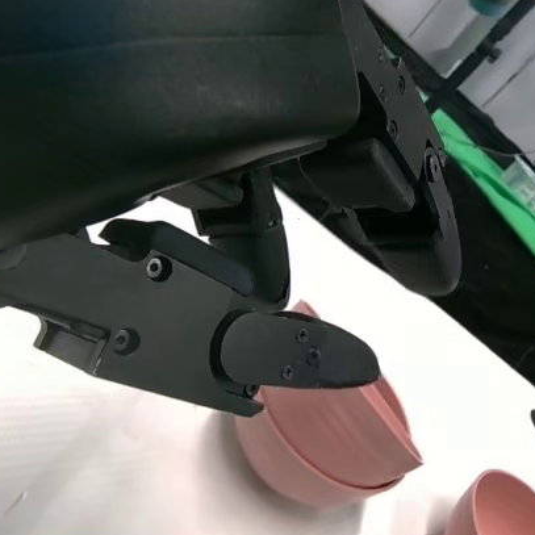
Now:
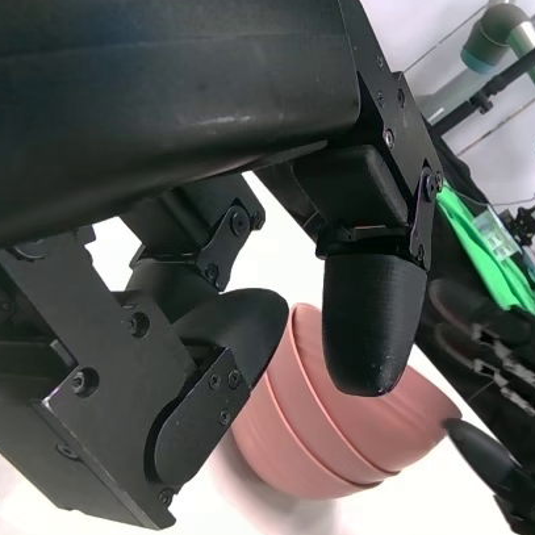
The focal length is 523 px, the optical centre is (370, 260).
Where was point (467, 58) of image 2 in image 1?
[475, 3]
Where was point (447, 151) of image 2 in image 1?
[468, 105]
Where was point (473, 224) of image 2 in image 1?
[502, 178]
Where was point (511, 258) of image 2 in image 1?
out of view
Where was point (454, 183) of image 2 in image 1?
[478, 138]
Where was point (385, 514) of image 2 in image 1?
[422, 502]
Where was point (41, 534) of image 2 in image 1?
out of view
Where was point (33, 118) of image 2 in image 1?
on the gripper
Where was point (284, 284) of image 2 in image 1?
[296, 282]
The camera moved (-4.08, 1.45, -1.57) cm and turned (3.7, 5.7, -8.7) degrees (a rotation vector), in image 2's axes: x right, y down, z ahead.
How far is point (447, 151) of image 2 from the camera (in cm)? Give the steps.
Match in image 1: (468, 105)
Lens distortion: small
With the camera's turn undone = (468, 105) rotated by (-3.7, -5.7, 8.7) degrees = (433, 155)
Shift in x = 433 - 447 = -14 px
Pixels from centre = 433 - 370 = 63 px
Depth = (focal length * move right - pixels from centre * move ahead) / shift = (523 * (-4.08) - 63 * (-1.57)) / (-14) = (-2133.84 - (-98.91)) / (-14) = -2034.93 / (-14) = 145.4 cm
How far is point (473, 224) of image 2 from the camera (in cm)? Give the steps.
Match in image 1: (502, 178)
Lens distortion: small
With the camera's turn undone = (502, 178) rotated by (-3.7, -5.7, 8.7) degrees = (455, 230)
Shift in x = 455 - 473 = -18 px
Pixels from centre = 455 - 370 = 85 px
Depth = (focal length * move right - pixels from centre * move ahead) / shift = (523 * (-4.08) - 85 * (-1.57)) / (-18) = (-2133.84 - (-133.45)) / (-18) = -2000.39 / (-18) = 111.1 cm
